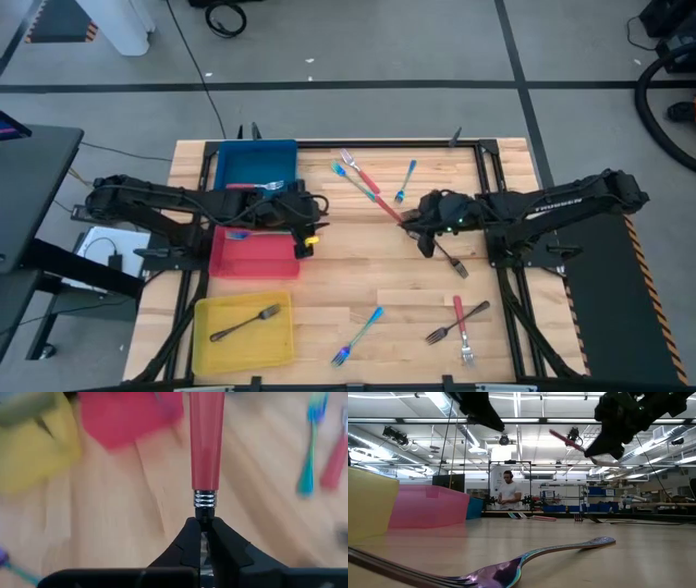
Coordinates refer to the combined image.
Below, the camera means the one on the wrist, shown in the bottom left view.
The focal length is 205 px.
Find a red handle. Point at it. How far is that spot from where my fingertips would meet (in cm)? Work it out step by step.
Where the fingertips would meet: pixel (207, 525), depth ~ 10.9 cm
Red handle: pixel (207, 433), depth ~ 9.3 cm
Ahead = object depth - fingertip depth = 9.3 - 10.9 = -1.6 cm
Right of the fingertips ~ -0.1 cm
Down from the fingertips ~ -4.4 cm
Straight-line distance = sqrt(ahead**2 + right**2 + down**2) = sqrt((-1.6)**2 + (-0.1)**2 + (-4.4)**2) = 4.7 cm
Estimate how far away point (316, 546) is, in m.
0.227
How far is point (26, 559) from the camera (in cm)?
30.4
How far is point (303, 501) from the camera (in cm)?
25.7
